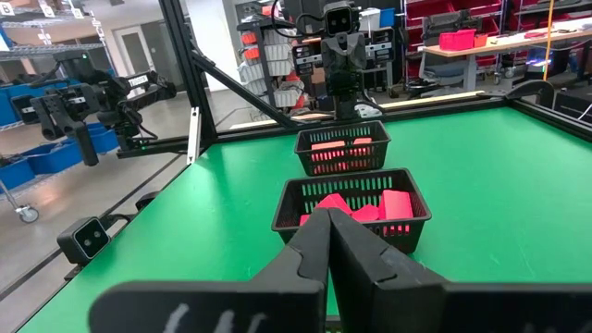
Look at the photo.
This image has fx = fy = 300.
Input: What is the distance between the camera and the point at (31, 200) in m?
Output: 2.77 m.
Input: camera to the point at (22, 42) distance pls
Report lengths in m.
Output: 2.72 m.
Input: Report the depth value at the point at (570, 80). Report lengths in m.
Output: 2.81 m.
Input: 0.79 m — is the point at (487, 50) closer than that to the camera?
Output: No.
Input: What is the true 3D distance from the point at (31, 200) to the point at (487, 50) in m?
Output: 3.97 m.
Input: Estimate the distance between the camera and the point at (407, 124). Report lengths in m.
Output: 0.64 m.
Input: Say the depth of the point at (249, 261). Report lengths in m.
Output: 0.34 m.
